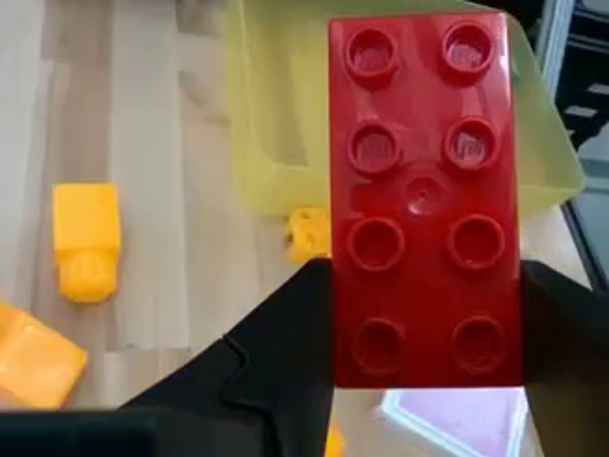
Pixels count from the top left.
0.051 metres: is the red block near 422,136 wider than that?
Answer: no
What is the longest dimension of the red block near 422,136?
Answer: approx. 0.062 metres
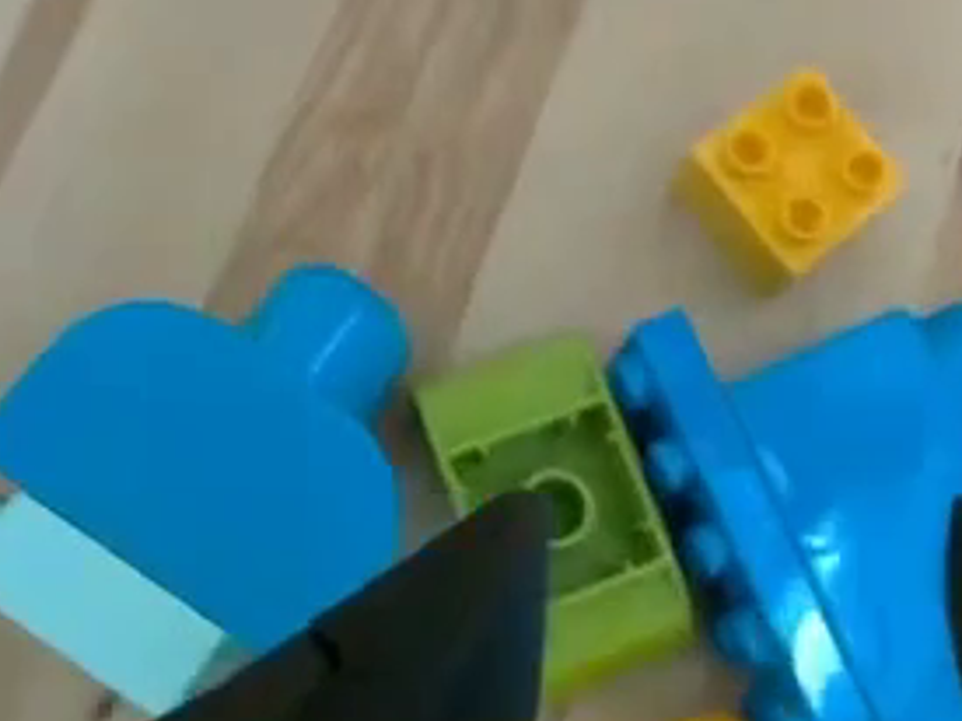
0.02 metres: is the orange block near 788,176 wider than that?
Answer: yes
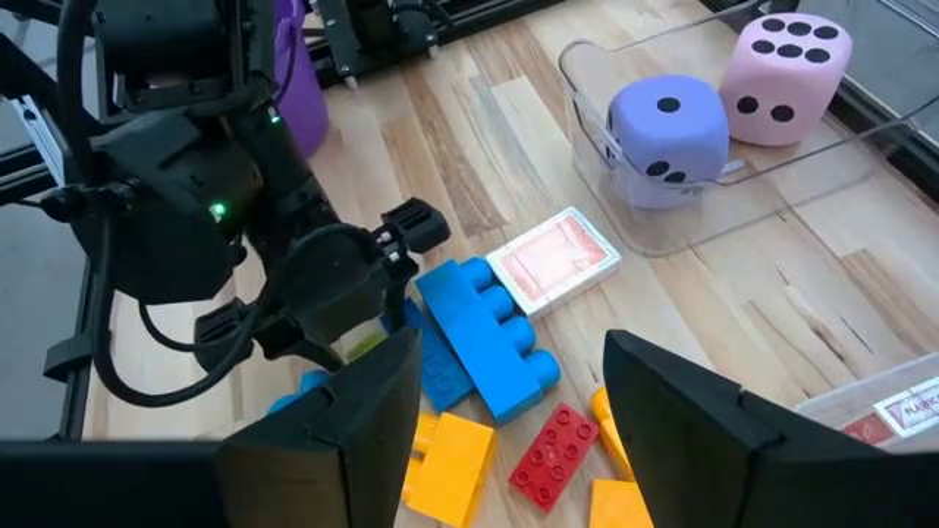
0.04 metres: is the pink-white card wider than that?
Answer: yes
